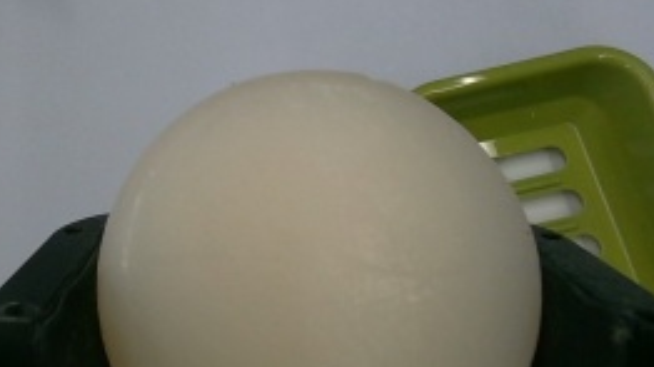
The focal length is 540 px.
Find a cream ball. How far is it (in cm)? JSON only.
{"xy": [320, 268], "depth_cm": 7.1}
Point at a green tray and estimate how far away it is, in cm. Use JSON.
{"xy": [567, 113], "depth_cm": 20.1}
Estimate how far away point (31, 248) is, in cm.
22.8
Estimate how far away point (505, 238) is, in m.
0.07
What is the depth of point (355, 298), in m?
0.07
